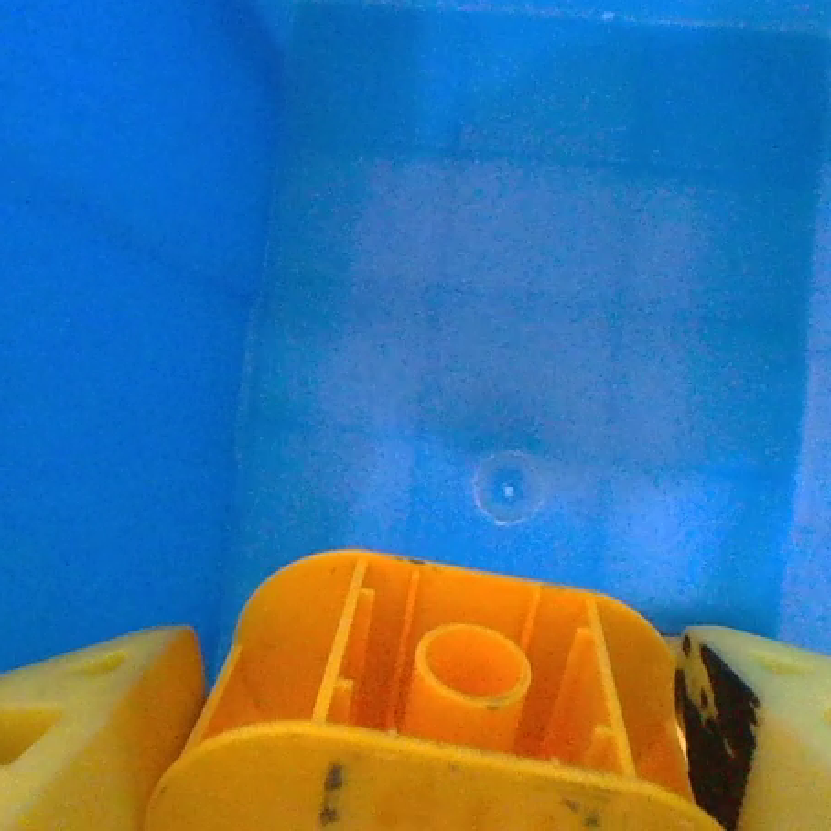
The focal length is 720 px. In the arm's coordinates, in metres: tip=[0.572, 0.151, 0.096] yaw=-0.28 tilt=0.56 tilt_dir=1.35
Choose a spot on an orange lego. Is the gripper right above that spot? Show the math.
Orange lego: pixel (436, 685)
Spot straight below the gripper: (438, 665)
Gap right in the picture ≈ -0.001 m
Gap up in the picture ≈ 0.002 m
Picture right, in the arm's axes = (cos(yaw), sin(yaw)) = (cos(-0.28), sin(-0.28)) = (0.961, -0.276)
Picture up, in the arm's axes = (-sin(yaw), cos(yaw)) = (0.276, 0.961)
Move = gap right × picture right + gap up × picture up = -0.001 × (0.961, -0.276) + 0.002 × (0.276, 0.961) = (0.000, 0.002) m
New position = tip + move = (0.572, 0.151) + (0.000, 0.002) = (0.572, 0.153) m
Length of the move = √(0.000² + 0.002²) = 0.002 m
Lined up (within 0.02 m)? 0.002 < 0.02, so yes
